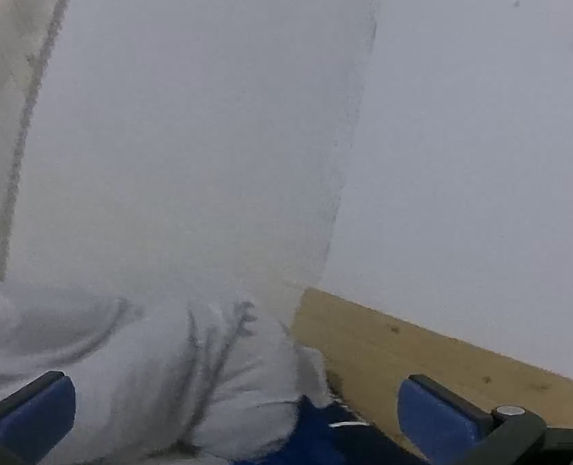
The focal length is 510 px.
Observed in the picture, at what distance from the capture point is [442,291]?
4.449 feet

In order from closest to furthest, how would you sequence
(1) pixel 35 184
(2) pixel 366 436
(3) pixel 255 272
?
(2) pixel 366 436
(1) pixel 35 184
(3) pixel 255 272

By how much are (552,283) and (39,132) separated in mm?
1353

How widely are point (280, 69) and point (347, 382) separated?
101.6 cm

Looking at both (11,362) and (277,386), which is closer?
(11,362)

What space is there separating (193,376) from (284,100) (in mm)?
1007

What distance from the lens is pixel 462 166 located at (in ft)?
4.596

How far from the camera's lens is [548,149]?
117.5 cm

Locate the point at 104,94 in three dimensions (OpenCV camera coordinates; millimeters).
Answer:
(-502, -391, 1321)

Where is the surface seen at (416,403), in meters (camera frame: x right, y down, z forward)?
(0.035, 0.044, 0.125)

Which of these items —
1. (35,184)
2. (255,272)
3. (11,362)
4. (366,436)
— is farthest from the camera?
(255,272)

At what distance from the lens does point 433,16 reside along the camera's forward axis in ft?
5.211

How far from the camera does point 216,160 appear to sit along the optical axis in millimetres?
1527

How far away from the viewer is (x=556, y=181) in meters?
1.139

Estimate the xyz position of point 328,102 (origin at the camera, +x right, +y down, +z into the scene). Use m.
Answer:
(0.149, -0.455, 1.737)

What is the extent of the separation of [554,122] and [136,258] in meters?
1.208

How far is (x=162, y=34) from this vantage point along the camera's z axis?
54.94 inches

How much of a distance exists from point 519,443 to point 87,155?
1.388 m

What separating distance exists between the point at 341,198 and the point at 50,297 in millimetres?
1105

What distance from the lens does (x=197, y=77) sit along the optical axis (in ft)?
4.827

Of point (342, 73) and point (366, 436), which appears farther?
point (342, 73)

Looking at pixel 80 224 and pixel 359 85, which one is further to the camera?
pixel 359 85

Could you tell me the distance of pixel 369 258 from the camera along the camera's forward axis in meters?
1.620
